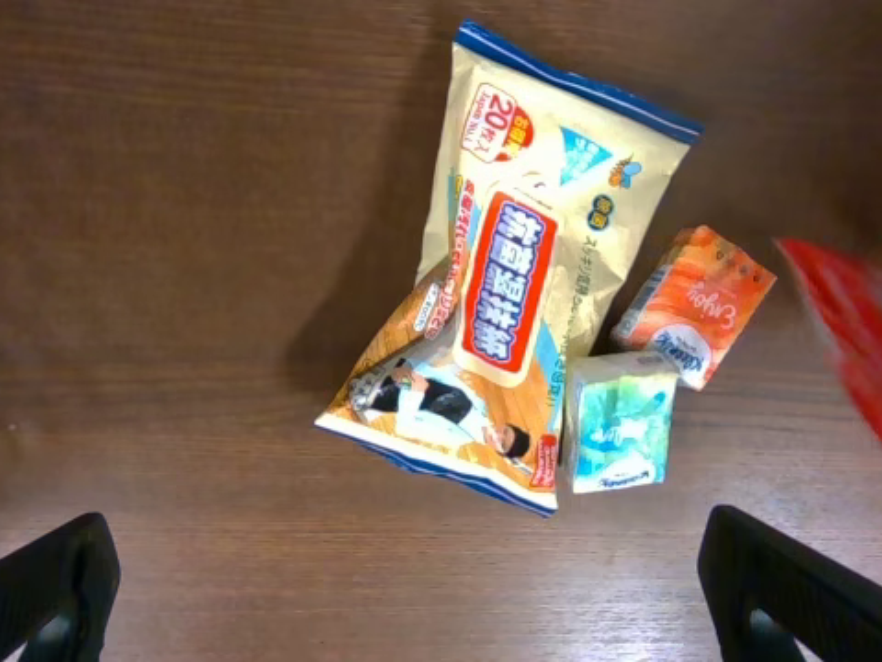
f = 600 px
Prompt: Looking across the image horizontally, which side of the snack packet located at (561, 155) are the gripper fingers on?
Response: left

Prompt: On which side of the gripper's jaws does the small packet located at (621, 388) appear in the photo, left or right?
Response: right

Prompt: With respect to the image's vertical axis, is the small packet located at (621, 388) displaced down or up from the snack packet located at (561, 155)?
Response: down

